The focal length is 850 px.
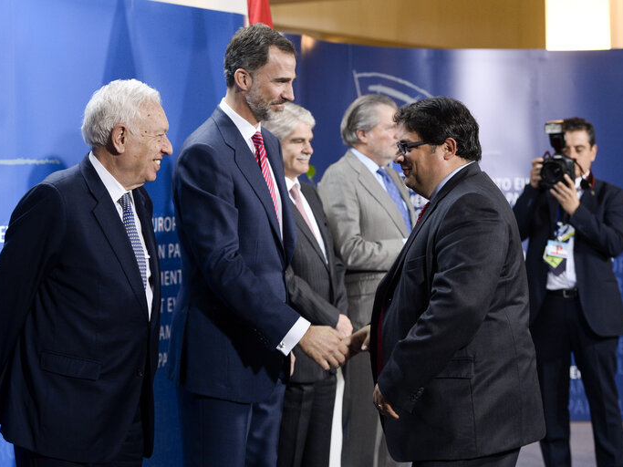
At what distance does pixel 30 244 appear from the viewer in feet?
7.36

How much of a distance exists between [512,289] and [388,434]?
1.89 feet

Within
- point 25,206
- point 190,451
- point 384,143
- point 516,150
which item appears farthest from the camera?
point 516,150

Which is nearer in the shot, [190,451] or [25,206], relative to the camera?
[25,206]

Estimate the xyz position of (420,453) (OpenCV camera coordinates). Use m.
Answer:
(0.31, 0.62, 2.41)

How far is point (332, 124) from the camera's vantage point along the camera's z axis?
560 cm

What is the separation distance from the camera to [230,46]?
304 cm

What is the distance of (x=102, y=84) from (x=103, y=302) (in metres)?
1.18

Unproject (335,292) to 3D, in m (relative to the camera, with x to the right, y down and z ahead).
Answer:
(0.10, 0.25, 3.66)

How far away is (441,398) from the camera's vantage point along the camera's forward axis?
7.81 ft

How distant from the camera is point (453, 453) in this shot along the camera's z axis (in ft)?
7.73

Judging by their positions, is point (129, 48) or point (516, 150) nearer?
point (129, 48)

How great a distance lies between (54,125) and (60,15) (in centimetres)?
40

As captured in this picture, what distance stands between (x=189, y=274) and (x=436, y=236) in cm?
91

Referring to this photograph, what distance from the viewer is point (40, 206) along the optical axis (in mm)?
2280

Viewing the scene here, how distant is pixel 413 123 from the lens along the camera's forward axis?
257cm

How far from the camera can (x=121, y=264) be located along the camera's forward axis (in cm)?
241

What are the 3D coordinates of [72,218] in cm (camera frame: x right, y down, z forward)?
(-66, -4, 233)

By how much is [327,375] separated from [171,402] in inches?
27.0

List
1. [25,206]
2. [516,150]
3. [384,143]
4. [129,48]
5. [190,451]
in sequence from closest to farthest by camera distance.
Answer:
[25,206] → [190,451] → [129,48] → [384,143] → [516,150]

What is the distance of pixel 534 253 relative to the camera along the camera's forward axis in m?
4.56

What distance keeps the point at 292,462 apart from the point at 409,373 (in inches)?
51.3

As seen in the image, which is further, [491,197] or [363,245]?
[363,245]
